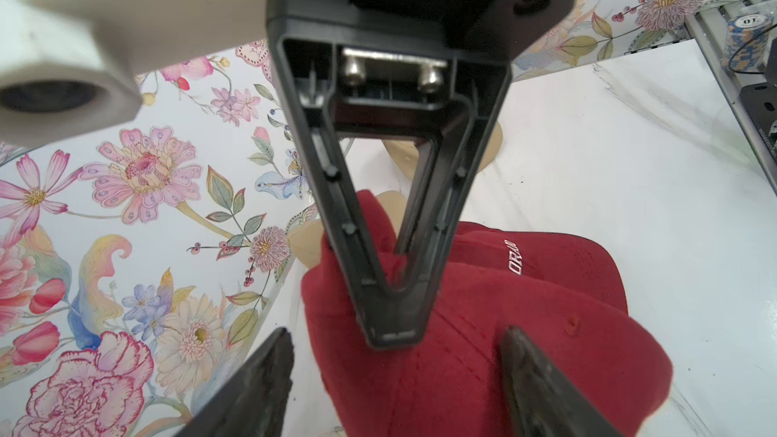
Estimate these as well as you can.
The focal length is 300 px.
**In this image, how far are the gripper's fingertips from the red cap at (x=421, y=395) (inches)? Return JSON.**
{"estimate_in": 0.6}

